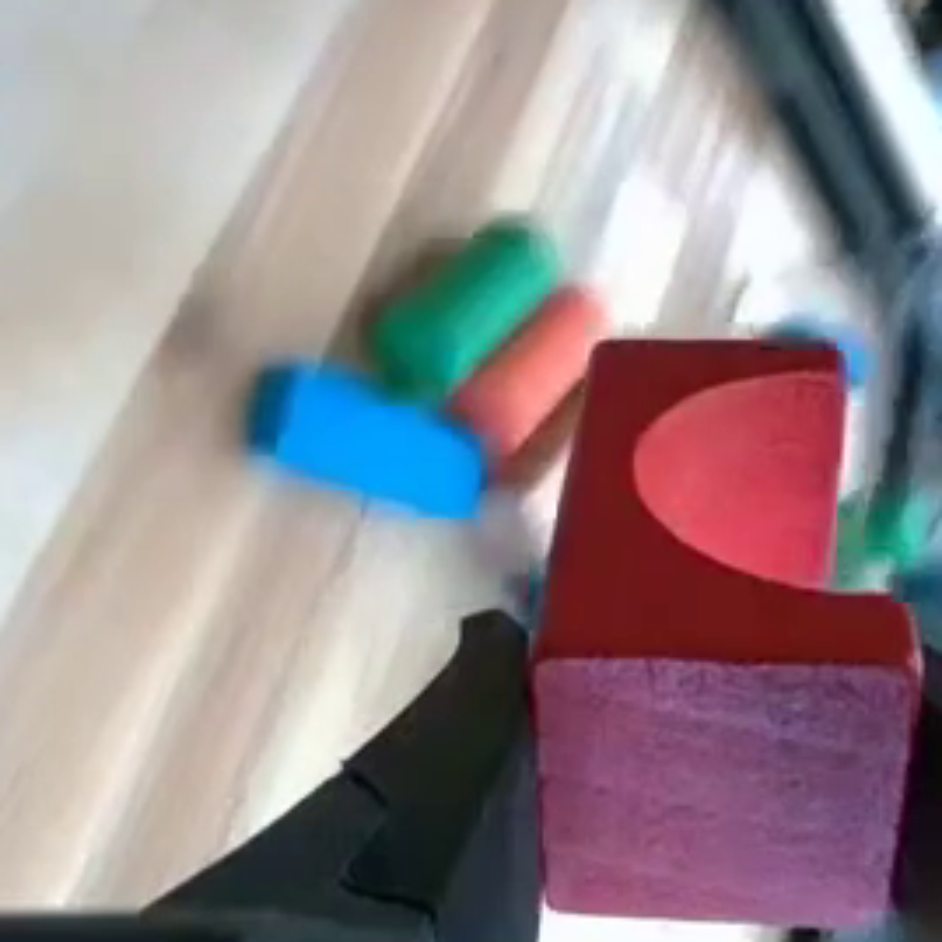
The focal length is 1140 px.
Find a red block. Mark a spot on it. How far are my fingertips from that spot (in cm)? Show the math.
Where the fingertips would meet: at (716, 673), depth ≈ 10.9 cm
Red block: at (719, 674), depth ≈ 8.3 cm
Forward = object depth - fingertip depth = 8.3 - 10.9 = -2.6 cm
Right of the fingertips ≈ -0.2 cm
Down from the fingertips ≈ -0.4 cm
Straight-line distance = √(forward² + right² + down²) = √((-2.6)² + (-0.2)² + (-0.4)²) = 2.6 cm
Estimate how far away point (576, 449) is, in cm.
11.0
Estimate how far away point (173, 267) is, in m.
0.277
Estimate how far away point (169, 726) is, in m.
0.271
